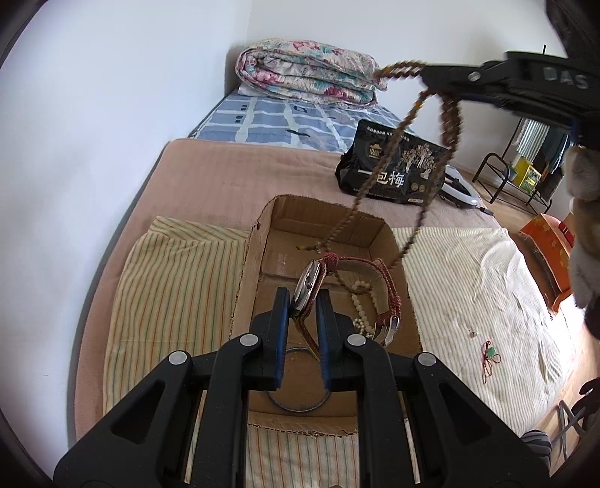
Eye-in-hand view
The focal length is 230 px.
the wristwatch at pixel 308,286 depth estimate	112 millimetres.
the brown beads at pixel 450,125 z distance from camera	109 millimetres.
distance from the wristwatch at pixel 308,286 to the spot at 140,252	261 millimetres.
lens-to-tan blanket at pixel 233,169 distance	434 millimetres.
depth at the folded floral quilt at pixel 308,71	880 millimetres.
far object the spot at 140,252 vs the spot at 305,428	The spot at 140,252.
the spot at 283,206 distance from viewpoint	306 millimetres.
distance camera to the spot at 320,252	319 millimetres.
